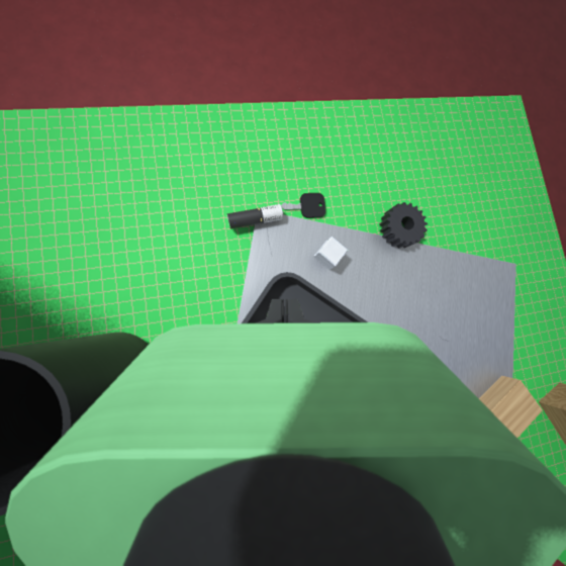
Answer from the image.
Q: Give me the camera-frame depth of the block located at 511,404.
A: 24 centimetres.
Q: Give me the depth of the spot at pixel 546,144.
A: 134 centimetres.
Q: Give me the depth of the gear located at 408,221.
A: 26 centimetres.
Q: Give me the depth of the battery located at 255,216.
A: 23 centimetres.
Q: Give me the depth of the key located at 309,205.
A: 25 centimetres.
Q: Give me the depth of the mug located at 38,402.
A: 17 centimetres.
